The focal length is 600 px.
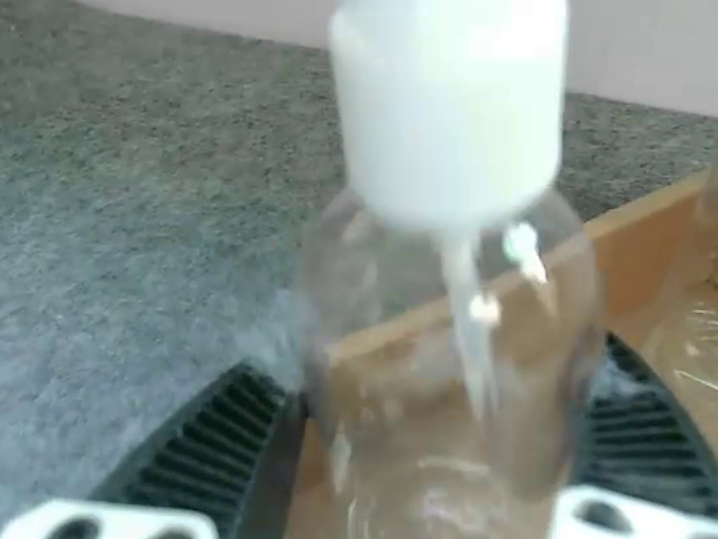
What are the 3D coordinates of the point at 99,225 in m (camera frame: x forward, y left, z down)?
(0.217, 0.095, -0.016)

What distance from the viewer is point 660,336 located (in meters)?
0.17

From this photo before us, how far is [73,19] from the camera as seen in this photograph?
335 mm

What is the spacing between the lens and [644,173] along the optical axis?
0.23 metres

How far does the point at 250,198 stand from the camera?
0.23 metres

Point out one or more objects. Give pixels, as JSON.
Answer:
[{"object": "clear bottle", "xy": [448, 329]}]

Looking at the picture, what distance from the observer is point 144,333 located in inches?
7.20

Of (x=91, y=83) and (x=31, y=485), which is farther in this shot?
(x=91, y=83)

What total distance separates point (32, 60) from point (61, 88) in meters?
0.04

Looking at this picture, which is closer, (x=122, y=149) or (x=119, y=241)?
(x=119, y=241)

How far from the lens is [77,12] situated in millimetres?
342

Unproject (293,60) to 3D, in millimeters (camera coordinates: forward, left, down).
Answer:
(297, 33, -105)

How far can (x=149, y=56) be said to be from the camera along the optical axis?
30.4 cm

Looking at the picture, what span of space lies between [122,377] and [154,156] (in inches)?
4.25

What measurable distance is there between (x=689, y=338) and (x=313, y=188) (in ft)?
0.44

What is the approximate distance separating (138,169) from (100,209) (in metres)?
0.03

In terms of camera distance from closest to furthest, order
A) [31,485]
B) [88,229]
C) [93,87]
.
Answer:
[31,485] < [88,229] < [93,87]

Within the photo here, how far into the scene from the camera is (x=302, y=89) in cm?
27.8
